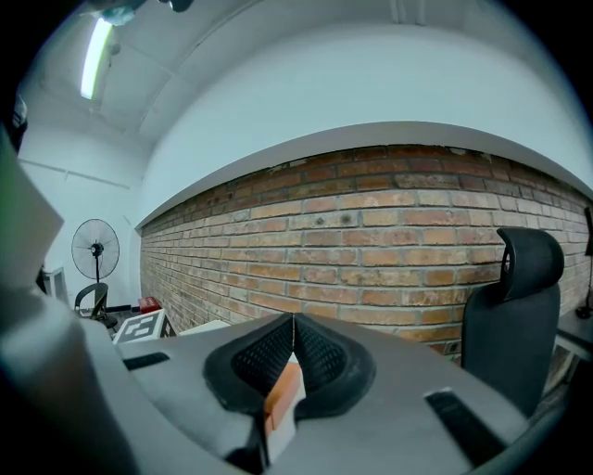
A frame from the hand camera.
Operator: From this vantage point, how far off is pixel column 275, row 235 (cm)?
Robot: Around 50.5 centimeters.
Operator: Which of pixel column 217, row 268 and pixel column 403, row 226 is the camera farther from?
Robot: Pixel column 217, row 268 is further away.
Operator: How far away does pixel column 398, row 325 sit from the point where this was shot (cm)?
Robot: Pixel column 398, row 325 sits about 31.3 centimeters away.
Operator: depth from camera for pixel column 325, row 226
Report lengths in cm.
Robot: I'd say 43.4 centimeters.
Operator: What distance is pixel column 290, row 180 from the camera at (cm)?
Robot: Approximately 50.2 centimeters.
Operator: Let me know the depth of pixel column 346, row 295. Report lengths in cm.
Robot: Looks like 38.7 centimeters.
